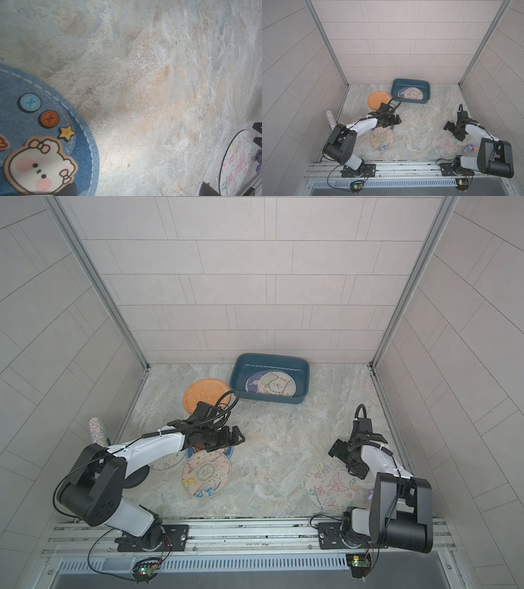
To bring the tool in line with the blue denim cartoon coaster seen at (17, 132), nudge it left.
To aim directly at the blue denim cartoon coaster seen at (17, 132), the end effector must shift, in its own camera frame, up.
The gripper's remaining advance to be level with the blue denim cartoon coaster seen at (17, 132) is 1.9 cm.
